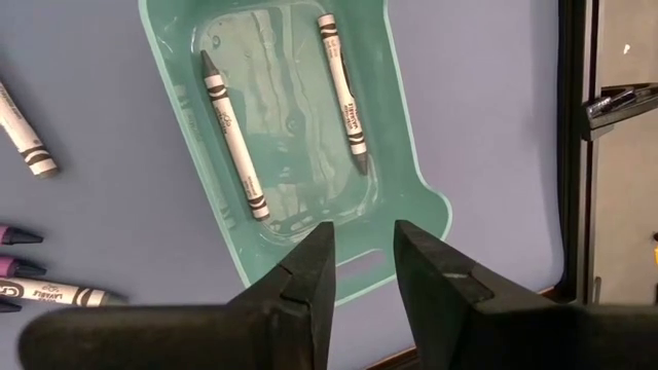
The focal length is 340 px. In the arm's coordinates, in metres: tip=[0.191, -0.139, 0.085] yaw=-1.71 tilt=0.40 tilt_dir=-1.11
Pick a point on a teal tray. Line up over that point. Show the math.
Teal tray: pixel (405, 154)
Going straight down, the gripper lands at: (293, 195)
Gap right in the image ≈ 0.055 m
Gap up in the image ≈ 0.025 m
Image right, in the arm's axes = (cos(yaw), sin(yaw)) = (cos(-1.71), sin(-1.71)) = (-0.139, -0.990)
Image up, in the arm's axes = (-sin(yaw), cos(yaw)) = (0.990, -0.139)
Move = gap right · image right + gap up · image up = 0.055 · (-0.139, -0.990) + 0.025 · (0.990, -0.139) = (0.017, -0.058) m
New position = tip + move = (0.191, -0.139) + (0.017, -0.058) = (0.208, -0.197) m
Distance to move = √(0.017² + (-0.058)²) = 0.060 m
Lined up before the move (within 0.02 m)? 0.060 ≥ 0.02, so no
